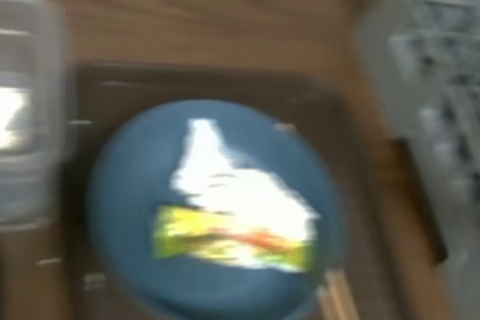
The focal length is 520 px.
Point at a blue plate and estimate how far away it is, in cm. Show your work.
Location: (223, 300)
Endpoints: (107, 147), (319, 282)
Size in the image = √((319 − 107)² + (282 − 147)²) = 251 px
Actual size ≈ 19.9 cm
Depth = focal length × actual size ÷ size in the image = 520 × 19.9 ÷ 251 = 41.2 cm
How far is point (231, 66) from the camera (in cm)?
53.8
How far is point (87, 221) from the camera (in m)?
0.414
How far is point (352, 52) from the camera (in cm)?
61.8
